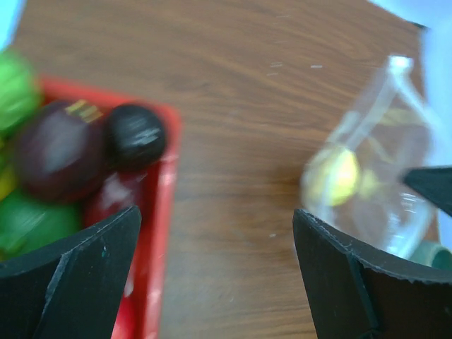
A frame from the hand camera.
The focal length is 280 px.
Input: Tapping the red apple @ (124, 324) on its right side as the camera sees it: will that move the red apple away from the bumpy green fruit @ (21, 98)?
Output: no
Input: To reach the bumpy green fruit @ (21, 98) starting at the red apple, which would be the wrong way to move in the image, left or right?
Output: right
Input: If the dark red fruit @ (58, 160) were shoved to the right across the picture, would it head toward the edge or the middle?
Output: the middle
